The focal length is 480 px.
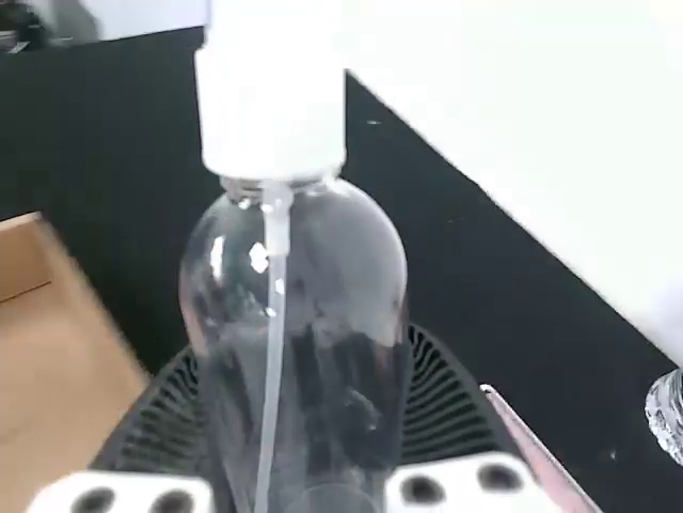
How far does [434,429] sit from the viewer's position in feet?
0.301

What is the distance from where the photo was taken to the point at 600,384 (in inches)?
12.11

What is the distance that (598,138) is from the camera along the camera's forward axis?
0.344 meters

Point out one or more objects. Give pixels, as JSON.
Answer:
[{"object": "capped bottle", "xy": [294, 310]}]

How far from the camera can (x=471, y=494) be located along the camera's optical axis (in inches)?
2.87

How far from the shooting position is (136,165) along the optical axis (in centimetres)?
33.8

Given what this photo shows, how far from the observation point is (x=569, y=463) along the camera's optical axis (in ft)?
0.899

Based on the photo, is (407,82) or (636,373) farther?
(407,82)

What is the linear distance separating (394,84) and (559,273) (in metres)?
0.223

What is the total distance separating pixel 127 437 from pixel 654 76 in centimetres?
35.1

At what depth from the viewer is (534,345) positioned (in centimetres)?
31.2

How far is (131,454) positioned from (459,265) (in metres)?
0.284

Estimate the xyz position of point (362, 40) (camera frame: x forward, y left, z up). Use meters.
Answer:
(0.456, -0.025, 0.199)

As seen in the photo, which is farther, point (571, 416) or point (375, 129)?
point (375, 129)

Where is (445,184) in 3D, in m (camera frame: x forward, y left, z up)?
(0.381, -0.086, 0.053)

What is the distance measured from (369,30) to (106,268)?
31.2 cm

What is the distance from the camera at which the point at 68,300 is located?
0.262m
